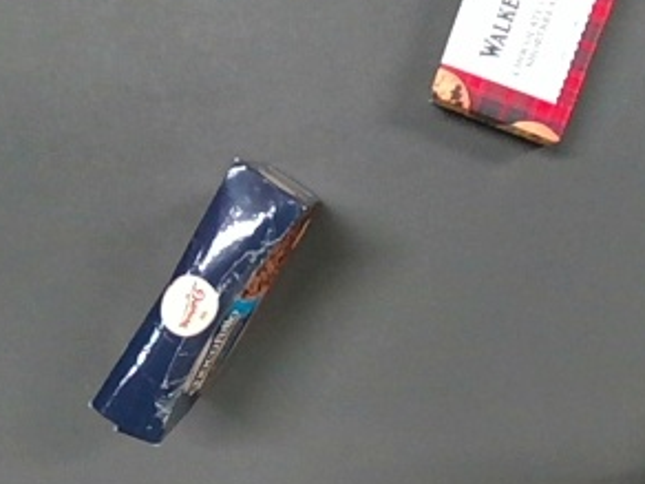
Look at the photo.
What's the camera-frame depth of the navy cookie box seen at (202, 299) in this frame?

Estimated at 440 mm.

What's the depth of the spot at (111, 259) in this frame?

Estimated at 552 mm.

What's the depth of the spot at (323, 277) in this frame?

Estimated at 544 mm.

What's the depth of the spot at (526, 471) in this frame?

Estimated at 551 mm.

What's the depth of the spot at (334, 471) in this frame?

Estimated at 561 mm.

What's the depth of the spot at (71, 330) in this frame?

Estimated at 560 mm.

